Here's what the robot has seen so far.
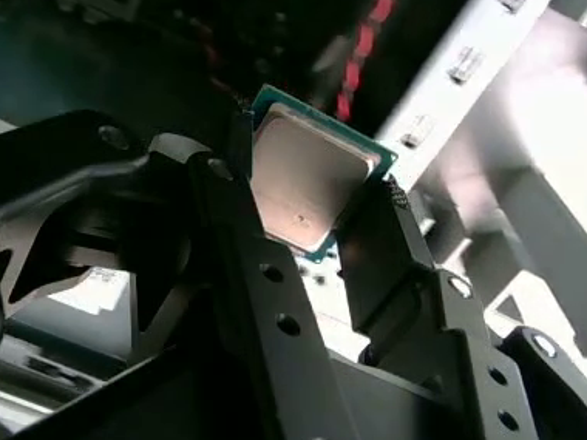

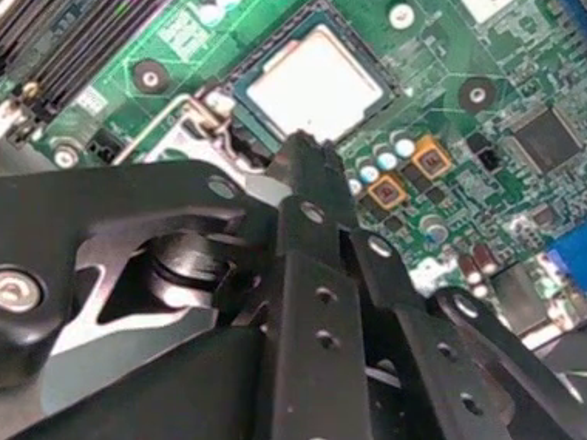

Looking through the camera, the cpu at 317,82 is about 7.5 inches away.
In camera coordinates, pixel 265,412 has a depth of 2.8 inches.
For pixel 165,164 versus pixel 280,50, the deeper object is pixel 280,50.
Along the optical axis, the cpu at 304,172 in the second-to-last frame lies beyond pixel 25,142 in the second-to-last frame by 2.4 inches.
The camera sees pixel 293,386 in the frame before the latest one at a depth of 2.8 inches.
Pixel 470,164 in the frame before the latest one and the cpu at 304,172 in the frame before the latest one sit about 9.4 inches from each other.
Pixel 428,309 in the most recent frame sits 4.7 inches from the camera.
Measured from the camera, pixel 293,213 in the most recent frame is 4.7 inches away.
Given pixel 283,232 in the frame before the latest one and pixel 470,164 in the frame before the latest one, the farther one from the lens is pixel 470,164 in the frame before the latest one.
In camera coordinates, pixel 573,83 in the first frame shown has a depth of 13.5 inches.
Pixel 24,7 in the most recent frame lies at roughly 6.9 inches from the camera.
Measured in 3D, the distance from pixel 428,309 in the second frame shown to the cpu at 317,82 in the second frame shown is 3.7 inches.
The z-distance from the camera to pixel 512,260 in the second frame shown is 9.3 inches.
